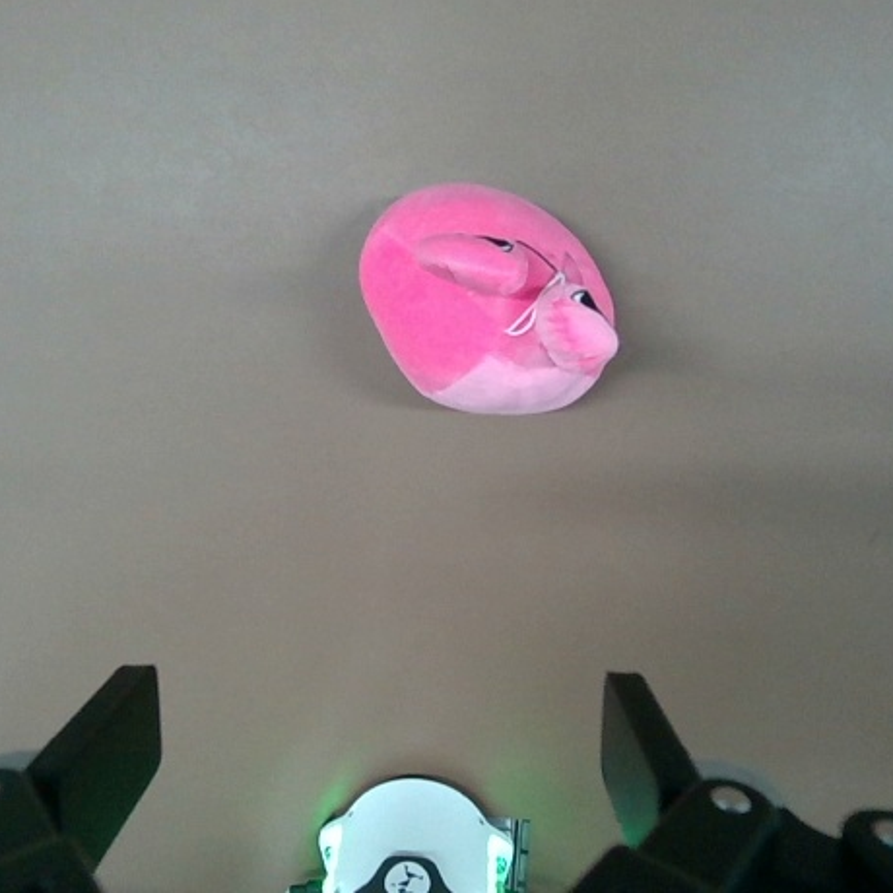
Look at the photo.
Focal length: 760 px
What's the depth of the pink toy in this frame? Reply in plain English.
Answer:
About 438 mm.
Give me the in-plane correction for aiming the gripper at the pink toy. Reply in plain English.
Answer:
The offset is 45 mm to the right and 113 mm up.
